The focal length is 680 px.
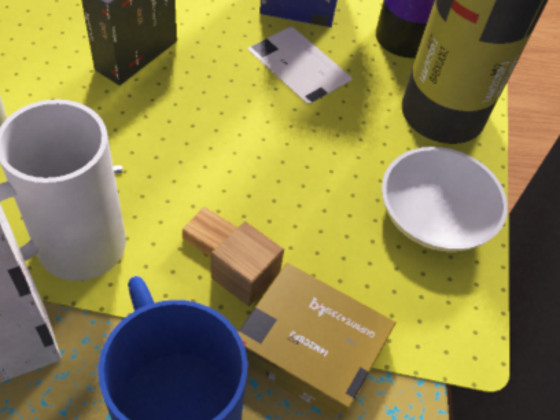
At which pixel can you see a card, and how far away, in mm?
[299,65], 631 mm

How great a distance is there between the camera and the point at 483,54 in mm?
512

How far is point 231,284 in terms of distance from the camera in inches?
18.78

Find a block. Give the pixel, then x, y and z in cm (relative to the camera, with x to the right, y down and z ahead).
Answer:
(246, 262), at (-2.3, 3.6, 46.2)

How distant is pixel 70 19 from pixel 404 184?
344mm

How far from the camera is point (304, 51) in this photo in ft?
2.106

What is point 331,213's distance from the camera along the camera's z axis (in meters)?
0.538

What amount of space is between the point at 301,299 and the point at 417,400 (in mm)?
103

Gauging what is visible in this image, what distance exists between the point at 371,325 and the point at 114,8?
0.312 meters

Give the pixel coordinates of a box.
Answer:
(131, 14)

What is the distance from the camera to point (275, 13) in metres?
0.663

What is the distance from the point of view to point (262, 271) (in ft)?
1.510

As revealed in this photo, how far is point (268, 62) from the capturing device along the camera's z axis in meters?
0.629

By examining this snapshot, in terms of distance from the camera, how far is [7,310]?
37.6 cm

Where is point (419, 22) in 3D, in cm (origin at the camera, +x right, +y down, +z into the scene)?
(12.3, -16.5, 61.8)

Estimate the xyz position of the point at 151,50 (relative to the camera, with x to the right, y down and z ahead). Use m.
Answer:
(-0.113, -0.140, 0.608)
